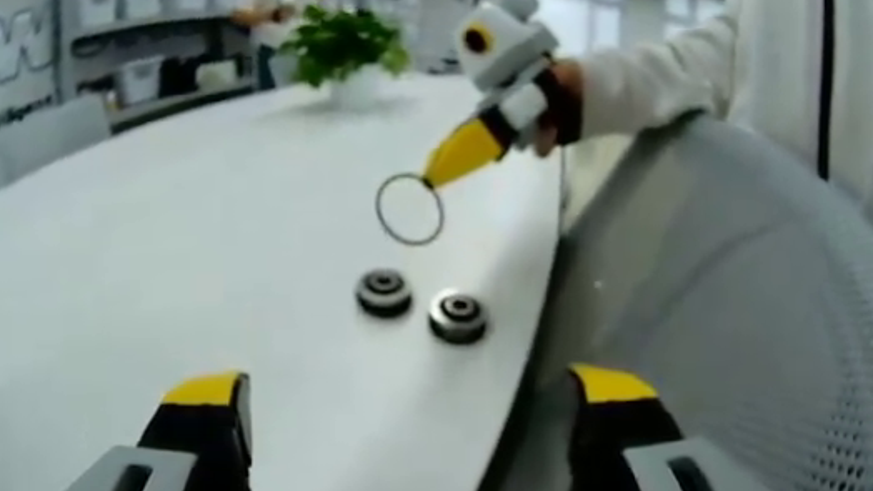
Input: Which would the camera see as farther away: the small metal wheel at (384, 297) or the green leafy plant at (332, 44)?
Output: The green leafy plant.
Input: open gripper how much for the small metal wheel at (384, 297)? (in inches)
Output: 1.6 inches.
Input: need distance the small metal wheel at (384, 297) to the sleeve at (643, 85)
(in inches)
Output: 11.3 inches.
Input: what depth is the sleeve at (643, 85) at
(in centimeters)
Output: 24.6 centimeters.
